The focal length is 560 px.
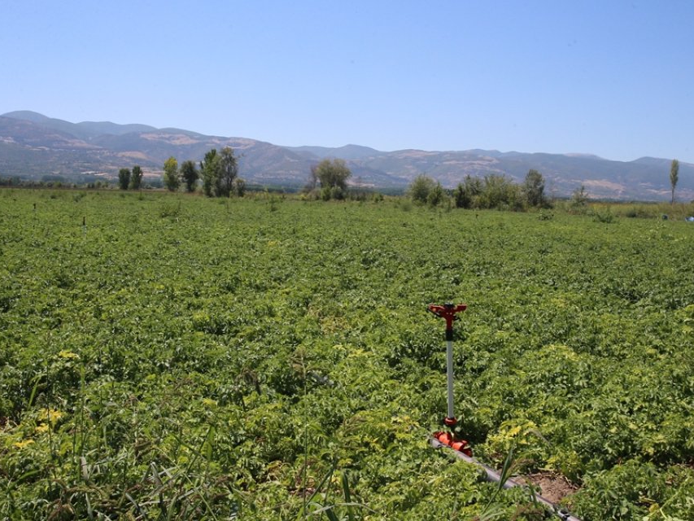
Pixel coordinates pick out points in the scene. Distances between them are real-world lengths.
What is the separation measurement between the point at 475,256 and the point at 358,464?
16.4m

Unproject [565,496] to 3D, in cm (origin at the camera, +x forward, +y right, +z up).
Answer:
(570, 221, -239)

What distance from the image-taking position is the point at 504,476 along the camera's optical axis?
3911 mm

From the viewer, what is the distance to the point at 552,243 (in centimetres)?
2672

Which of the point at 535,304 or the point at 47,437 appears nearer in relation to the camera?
the point at 47,437

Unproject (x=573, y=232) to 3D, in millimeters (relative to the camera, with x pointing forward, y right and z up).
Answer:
(34194, 13801, 1705)

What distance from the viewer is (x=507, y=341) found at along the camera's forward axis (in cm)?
1033

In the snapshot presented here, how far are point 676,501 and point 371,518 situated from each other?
9.00 feet

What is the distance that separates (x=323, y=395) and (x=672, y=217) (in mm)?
61746

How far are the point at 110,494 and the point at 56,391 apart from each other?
12.4 feet

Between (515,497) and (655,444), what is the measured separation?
8.25ft

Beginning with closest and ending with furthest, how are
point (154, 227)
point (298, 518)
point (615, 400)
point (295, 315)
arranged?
point (298, 518) < point (615, 400) < point (295, 315) < point (154, 227)

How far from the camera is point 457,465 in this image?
5552 mm

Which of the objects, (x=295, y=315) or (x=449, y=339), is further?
(x=295, y=315)

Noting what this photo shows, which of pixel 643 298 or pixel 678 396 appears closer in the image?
pixel 678 396

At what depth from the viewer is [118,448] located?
590cm

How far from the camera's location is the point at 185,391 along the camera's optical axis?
7.20 m

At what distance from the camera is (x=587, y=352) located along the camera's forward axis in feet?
33.5

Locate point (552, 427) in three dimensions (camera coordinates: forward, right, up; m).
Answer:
(6.72, 2.46, -2.00)

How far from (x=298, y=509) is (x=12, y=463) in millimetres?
2921

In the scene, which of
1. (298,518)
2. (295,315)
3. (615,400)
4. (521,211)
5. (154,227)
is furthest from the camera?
(521,211)

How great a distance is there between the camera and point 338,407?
7167mm

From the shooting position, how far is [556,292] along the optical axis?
1549cm
